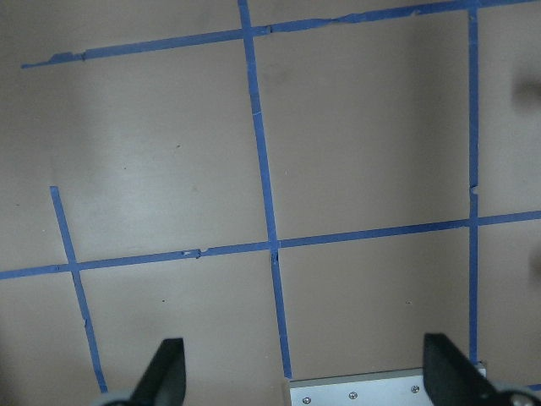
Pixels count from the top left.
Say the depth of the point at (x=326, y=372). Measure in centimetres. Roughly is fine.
The depth is 51 cm.
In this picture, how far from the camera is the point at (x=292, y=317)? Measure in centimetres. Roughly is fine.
50 cm or so.
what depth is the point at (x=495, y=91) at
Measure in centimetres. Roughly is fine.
I'd estimate 43 cm.
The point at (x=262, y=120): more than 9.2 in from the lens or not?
yes
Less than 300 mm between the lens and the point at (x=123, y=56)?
no
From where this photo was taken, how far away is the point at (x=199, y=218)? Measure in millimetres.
Around 466 mm.
